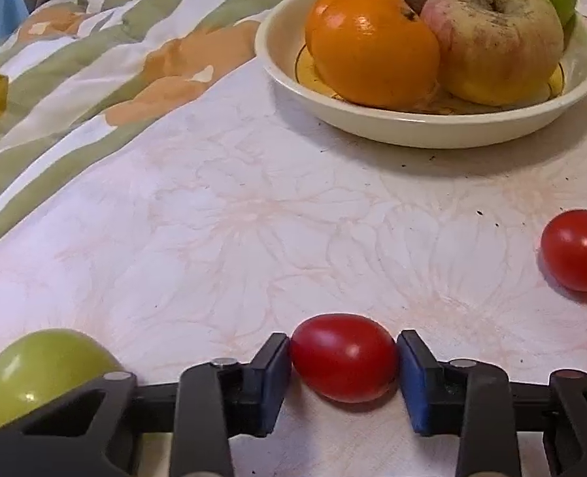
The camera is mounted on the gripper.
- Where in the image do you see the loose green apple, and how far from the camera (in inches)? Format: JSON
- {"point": [44, 379], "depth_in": 5.0}
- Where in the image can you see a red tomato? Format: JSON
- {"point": [346, 357]}
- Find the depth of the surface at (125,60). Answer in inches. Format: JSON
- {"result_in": 27.0}
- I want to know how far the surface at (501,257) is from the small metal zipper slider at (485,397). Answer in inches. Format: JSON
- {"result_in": null}
